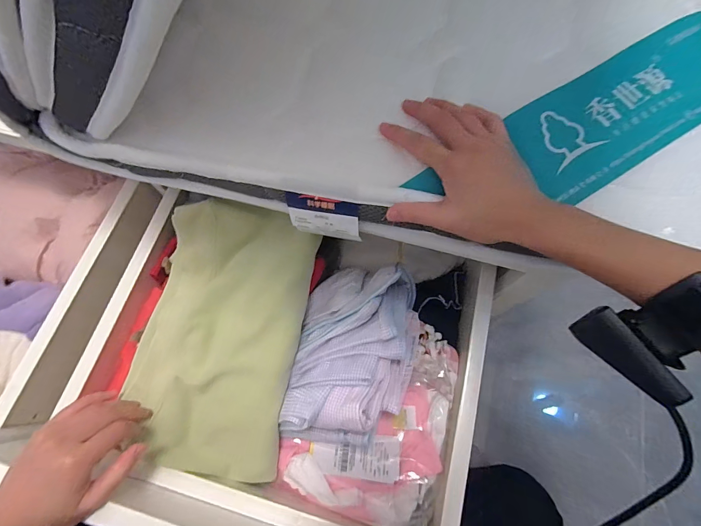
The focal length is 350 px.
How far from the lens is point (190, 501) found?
0.358 m

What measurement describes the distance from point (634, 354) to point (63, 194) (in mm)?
690

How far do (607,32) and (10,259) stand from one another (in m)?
0.825

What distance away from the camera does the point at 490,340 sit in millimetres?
771

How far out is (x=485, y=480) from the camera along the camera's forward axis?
1.776 feet

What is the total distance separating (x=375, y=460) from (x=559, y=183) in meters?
0.343

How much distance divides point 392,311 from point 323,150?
192mm

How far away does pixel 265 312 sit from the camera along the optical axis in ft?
1.269

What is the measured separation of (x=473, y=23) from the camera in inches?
14.30

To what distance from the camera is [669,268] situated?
0.691 ft

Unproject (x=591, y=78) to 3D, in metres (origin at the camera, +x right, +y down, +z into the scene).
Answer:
(0.228, -0.174, 0.327)

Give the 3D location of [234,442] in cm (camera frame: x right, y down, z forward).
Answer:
(-12.9, 20.0, 38.4)

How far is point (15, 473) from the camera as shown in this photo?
0.286 m

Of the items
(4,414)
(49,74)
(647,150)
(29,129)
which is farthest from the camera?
(4,414)

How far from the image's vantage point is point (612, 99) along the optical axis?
31.9cm

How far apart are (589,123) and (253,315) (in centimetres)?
38.3

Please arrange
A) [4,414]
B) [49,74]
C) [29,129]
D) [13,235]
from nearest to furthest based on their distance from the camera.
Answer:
1. [49,74]
2. [29,129]
3. [4,414]
4. [13,235]

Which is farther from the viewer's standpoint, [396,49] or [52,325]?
[52,325]

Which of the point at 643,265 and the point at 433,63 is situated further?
the point at 433,63

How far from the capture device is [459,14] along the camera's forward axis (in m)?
0.370

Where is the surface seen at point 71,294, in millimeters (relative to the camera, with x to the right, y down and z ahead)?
(-345, 39, 426)

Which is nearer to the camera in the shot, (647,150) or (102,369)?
(647,150)

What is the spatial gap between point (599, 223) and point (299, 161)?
0.250 meters
